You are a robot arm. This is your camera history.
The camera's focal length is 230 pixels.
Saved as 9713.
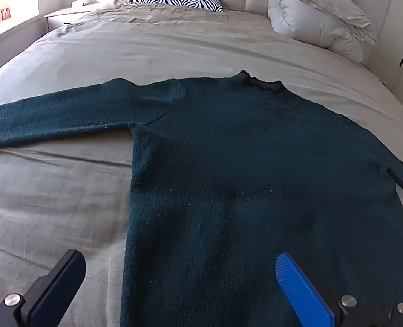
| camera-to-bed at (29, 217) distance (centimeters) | 17.8 |
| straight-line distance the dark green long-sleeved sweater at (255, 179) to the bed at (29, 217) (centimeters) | 25.4 |
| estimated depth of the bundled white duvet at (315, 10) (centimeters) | 90.7 |
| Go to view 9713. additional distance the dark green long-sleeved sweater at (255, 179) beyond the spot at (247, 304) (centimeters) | 10.6 |
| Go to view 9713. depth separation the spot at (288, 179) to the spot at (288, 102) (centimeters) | 14.4 |
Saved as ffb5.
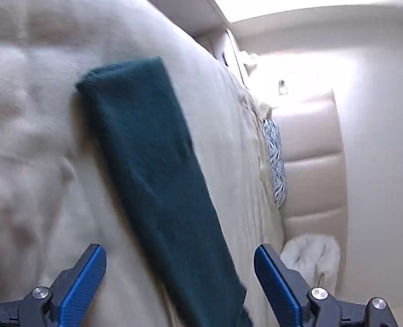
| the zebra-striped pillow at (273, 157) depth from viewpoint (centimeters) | 155.0 |
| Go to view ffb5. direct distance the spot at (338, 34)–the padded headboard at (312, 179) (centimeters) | 156.9 |
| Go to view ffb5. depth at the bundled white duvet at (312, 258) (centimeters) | 129.3 |
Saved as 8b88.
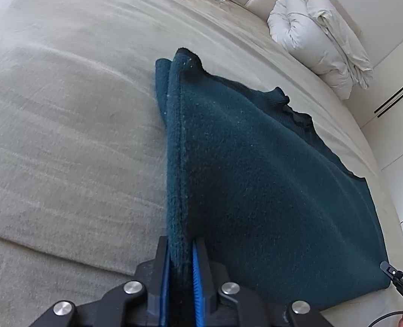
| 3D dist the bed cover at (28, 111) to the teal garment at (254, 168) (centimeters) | 16.5 |
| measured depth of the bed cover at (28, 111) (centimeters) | 10.8 |
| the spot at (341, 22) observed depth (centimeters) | 86.4 |
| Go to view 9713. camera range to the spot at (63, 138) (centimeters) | 25.7 |
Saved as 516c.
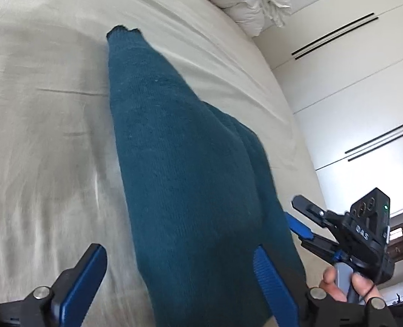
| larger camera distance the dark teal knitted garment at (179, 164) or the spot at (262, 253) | dark teal knitted garment at (179, 164) |
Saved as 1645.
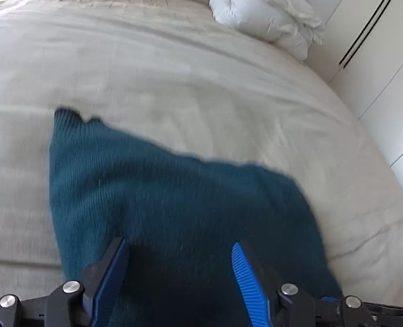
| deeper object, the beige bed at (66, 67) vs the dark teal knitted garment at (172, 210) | beige bed |
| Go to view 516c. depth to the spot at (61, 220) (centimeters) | 13.4 |
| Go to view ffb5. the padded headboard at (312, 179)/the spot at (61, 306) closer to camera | spot at (61, 306) |
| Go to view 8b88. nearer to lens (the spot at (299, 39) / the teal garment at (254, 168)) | teal garment at (254, 168) |
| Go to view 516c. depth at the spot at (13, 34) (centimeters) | 14.2 |
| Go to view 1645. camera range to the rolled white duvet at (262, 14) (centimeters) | 95.4 |
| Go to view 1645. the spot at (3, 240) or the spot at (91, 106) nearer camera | spot at (3, 240) |
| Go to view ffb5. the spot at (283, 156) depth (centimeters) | 187.6 |
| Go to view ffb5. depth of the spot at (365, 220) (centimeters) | 172.8 |
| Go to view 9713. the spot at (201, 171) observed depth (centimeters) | 26.4 |
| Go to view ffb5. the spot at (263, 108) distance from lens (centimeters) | 161.7 |
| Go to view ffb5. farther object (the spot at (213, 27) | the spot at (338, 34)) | spot at (338, 34) |
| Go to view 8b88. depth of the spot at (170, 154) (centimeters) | 13.9 |
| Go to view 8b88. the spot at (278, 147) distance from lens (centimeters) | 22.7 |
